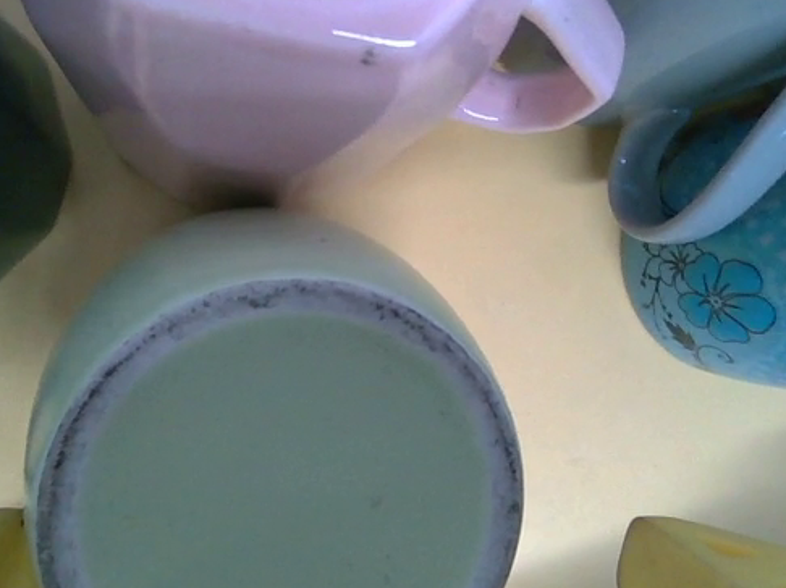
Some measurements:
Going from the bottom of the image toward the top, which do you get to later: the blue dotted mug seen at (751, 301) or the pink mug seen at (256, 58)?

the pink mug

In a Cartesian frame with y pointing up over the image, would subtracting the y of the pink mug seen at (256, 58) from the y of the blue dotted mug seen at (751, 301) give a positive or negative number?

negative

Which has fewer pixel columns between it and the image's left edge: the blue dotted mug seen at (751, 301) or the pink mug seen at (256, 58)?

the pink mug

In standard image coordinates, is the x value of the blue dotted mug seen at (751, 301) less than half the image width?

no

